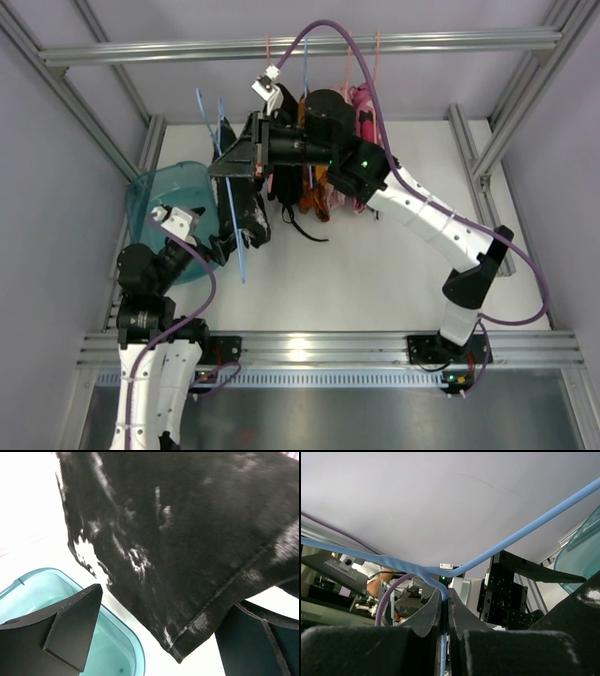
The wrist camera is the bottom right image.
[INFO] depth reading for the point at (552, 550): 65.2 cm
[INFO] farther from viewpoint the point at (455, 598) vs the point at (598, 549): the point at (598, 549)
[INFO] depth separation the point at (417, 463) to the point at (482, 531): 15.0 cm
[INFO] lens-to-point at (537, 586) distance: 63.0 cm
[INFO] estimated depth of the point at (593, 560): 50.3 cm
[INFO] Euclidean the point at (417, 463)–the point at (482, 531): 28.4 cm
